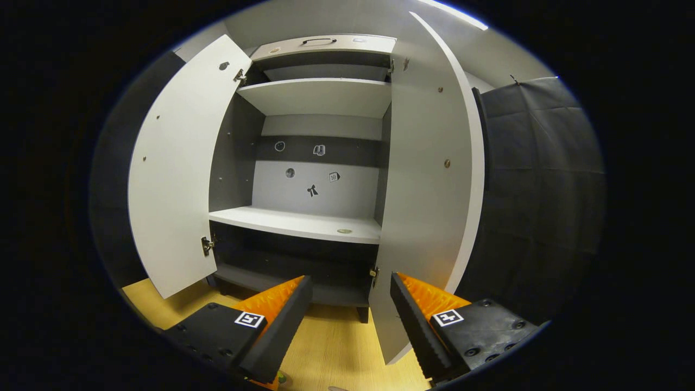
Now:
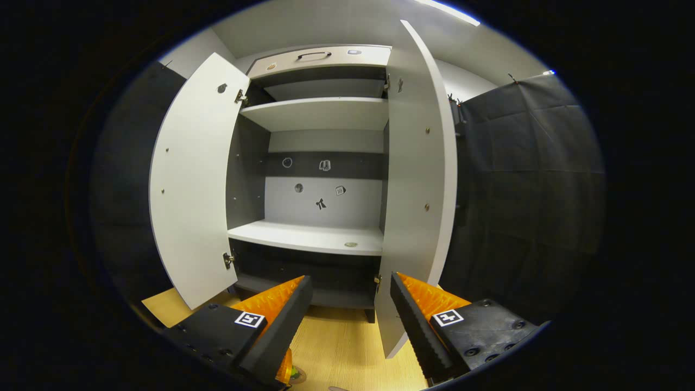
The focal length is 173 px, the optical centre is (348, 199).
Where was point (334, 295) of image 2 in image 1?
[323, 290]
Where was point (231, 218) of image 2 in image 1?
[214, 199]
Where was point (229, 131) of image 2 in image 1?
[224, 107]
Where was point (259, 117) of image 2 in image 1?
[256, 97]
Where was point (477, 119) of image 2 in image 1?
hidden
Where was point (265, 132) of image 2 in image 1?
[259, 115]
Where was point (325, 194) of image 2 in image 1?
[318, 180]
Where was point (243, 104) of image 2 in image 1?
[241, 83]
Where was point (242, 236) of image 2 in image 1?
[225, 218]
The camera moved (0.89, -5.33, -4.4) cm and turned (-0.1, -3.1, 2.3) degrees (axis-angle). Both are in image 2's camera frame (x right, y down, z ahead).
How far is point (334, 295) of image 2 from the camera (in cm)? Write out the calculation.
Same point in image 1: (323, 290)
Lens distortion: too large to triangulate
Depth ≈ 52.9 cm
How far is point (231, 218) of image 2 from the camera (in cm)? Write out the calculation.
Same point in image 1: (214, 199)
Lens distortion: too large to triangulate
Depth ≈ 46.7 cm
